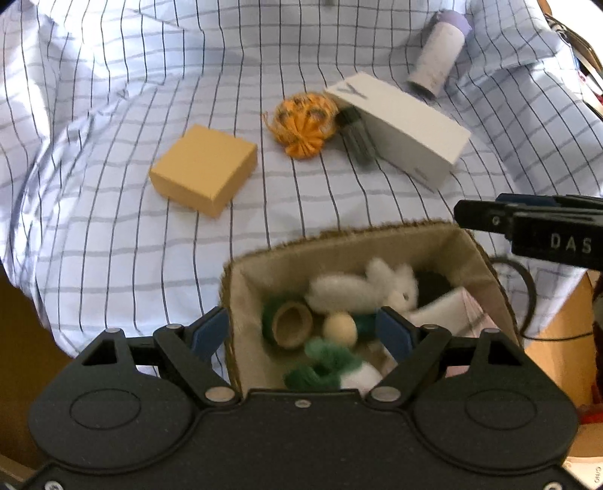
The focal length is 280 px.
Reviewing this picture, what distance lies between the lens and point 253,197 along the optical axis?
0.919 feet

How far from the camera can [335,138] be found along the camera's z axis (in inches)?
13.08

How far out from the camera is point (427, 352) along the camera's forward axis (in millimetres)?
76

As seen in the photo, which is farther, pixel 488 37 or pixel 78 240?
pixel 488 37

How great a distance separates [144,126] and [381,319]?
38.0cm

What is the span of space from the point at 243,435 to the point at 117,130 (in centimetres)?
40.5

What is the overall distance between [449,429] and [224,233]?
0.791ft

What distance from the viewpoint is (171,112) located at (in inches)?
13.28

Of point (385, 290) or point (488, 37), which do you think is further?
point (488, 37)

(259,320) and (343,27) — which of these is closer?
(259,320)

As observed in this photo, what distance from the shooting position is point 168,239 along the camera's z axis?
0.25 meters

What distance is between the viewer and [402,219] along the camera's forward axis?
0.899ft

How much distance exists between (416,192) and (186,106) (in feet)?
1.09

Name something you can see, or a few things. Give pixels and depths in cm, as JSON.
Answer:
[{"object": "basket", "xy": [241, 302], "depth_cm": 20.2}, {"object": "tan box", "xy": [204, 175], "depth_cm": 24.8}, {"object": "orange toy", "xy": [303, 123], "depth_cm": 29.3}, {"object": "rumpled checked sheet", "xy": [113, 226], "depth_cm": 24.9}]

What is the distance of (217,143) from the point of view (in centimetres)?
26.9

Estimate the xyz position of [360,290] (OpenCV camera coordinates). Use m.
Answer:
(0.048, 0.038, 0.239)

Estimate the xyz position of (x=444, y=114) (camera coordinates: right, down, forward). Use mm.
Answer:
(231, -218, 385)

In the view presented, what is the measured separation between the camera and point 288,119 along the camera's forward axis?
29.4cm
